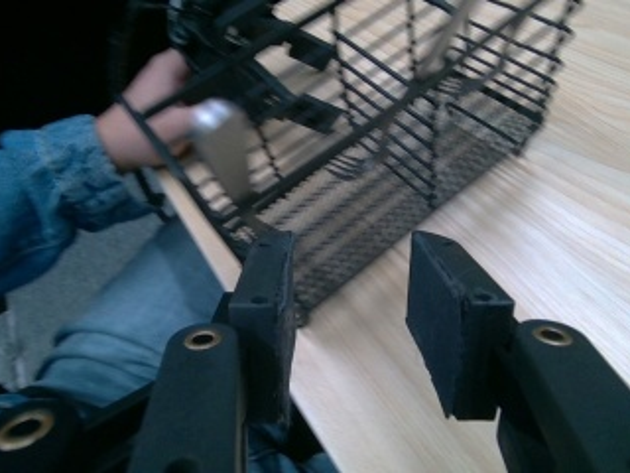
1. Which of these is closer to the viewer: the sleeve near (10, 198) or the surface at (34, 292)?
The sleeve near (10, 198) is closest.
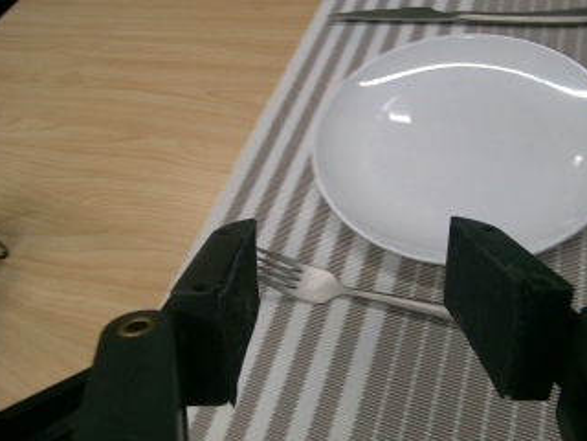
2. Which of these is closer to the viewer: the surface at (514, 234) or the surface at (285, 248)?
The surface at (514, 234) is closest.
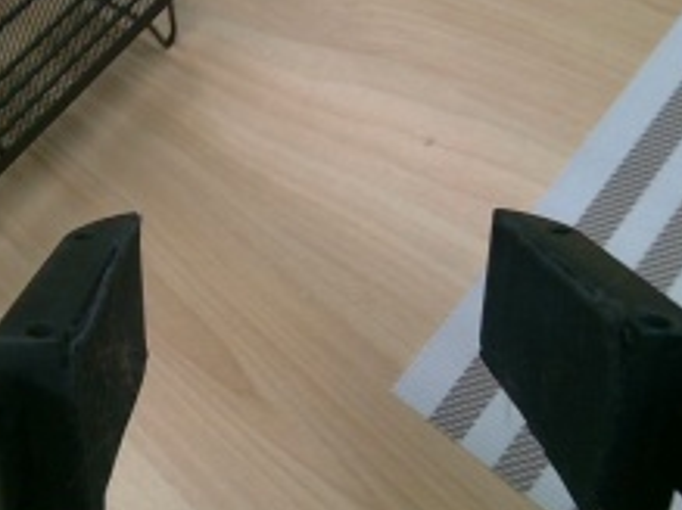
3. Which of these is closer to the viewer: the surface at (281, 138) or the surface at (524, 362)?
The surface at (524, 362) is closest.
